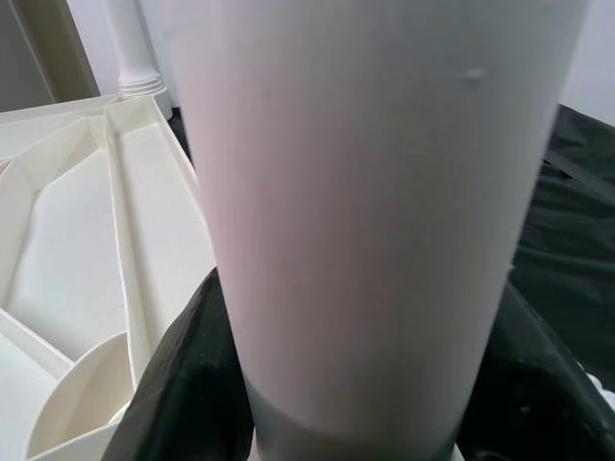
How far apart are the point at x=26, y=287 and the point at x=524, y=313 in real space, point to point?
243 millimeters.
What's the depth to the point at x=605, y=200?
333 millimeters.
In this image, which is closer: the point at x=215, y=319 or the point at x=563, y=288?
The point at x=215, y=319.
